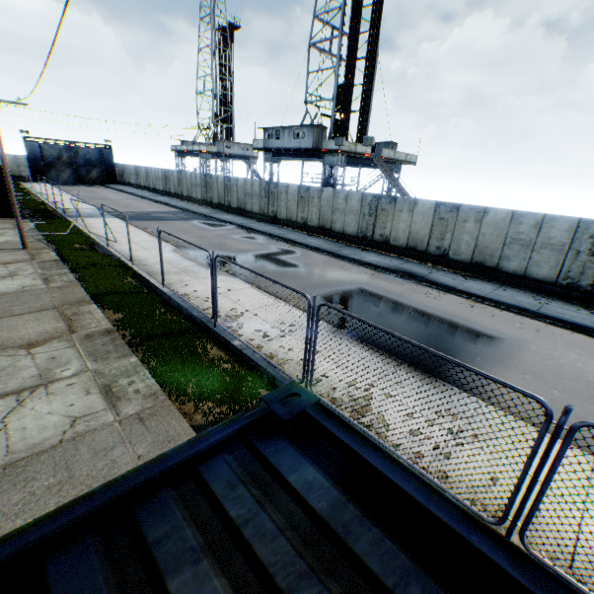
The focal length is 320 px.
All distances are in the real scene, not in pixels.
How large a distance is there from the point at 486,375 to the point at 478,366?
5357 mm

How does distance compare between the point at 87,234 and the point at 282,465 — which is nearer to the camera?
the point at 282,465

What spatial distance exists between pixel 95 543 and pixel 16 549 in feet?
0.79

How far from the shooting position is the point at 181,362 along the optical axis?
745 cm

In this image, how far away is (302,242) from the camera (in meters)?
21.0

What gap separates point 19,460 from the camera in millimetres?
4801

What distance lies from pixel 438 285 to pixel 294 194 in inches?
563

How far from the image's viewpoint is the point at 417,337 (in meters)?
9.72

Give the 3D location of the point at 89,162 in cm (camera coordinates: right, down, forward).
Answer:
(-3292, -2143, 5087)

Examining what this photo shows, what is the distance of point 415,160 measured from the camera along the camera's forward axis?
34.9m

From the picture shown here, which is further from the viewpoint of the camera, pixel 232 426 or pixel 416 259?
pixel 416 259

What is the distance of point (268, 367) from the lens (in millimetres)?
7413

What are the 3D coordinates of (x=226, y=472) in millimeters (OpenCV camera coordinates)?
(-344, 857, 1557)

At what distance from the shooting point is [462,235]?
16.2m

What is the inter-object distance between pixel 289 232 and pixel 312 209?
239 centimetres

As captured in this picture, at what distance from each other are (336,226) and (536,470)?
19.9 m

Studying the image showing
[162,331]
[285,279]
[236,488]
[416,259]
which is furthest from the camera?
[416,259]

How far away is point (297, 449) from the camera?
5.60 ft

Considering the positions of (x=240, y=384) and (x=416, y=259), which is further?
(x=416, y=259)

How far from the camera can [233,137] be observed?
2185 inches

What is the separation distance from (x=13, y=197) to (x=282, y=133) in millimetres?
21685

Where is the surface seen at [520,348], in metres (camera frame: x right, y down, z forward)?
(6.84, 1.57, 9.50)

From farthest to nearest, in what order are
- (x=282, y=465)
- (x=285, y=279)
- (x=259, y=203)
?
(x=259, y=203) → (x=285, y=279) → (x=282, y=465)
